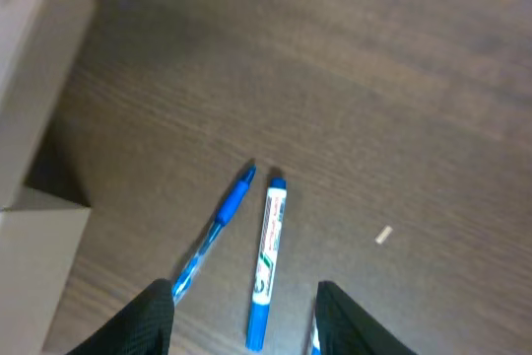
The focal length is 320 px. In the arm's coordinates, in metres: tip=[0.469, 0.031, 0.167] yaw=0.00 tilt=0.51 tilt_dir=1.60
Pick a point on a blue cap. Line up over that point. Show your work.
Blue cap: pixel (255, 333)
Spot straight below the gripper: (249, 234)
Offset right in the image ≈ 0.006 m
Offset up in the image ≈ -0.077 m
Image right, in the arm's axes = (cos(yaw), sin(yaw)) = (cos(0.00), sin(0.00)) = (1.000, 0.000)
Image up, in the arm's axes = (-sin(yaw), cos(yaw)) = (0.000, 1.000)
Move = offset right × image right + offset up × image up = 0.006 × (1.000, 0.000) + (-0.077) × (0.000, 1.000) = (0.006, -0.077) m
Goal = tip + move = (0.469, 0.031) + (0.006, -0.077) = (0.475, -0.046) m
Length of the move = √(0.006² + (-0.077)²) = 0.077 m
Lined up before moving (within 0.02 m)? 0.077 ≥ 0.02, so no
